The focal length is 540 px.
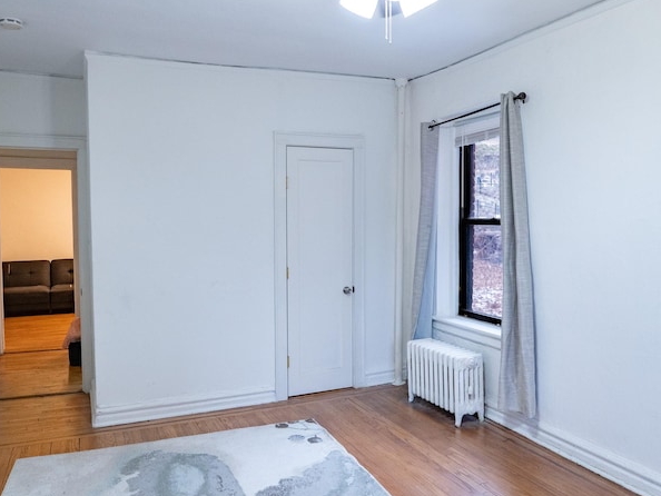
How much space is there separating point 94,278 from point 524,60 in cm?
321

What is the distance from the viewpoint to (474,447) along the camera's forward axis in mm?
3439

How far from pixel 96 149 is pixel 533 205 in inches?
116

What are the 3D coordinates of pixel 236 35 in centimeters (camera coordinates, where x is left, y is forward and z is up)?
(59, 339, 134)

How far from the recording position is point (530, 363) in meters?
3.39

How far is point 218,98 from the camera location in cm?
404

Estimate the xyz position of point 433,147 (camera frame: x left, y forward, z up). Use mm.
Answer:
(-807, 4274, 791)

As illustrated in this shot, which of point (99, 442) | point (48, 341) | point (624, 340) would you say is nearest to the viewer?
point (624, 340)

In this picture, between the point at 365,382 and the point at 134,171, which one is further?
the point at 365,382

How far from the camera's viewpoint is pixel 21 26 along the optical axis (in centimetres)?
316

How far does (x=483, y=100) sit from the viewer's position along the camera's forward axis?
151 inches

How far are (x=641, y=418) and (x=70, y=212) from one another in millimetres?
8583

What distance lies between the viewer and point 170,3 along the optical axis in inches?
114

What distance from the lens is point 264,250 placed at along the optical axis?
422 cm

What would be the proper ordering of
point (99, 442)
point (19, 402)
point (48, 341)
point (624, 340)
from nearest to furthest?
point (624, 340), point (99, 442), point (19, 402), point (48, 341)

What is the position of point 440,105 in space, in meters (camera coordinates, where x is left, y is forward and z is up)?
(-0.86, 4.29, 1.13)

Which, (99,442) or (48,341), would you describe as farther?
(48,341)

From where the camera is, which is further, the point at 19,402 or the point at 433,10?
the point at 19,402

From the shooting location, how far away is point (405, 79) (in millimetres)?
4562

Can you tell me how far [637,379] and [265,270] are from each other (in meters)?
2.56

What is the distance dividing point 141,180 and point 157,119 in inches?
17.8

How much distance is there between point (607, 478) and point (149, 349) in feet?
9.88

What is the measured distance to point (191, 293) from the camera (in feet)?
13.2
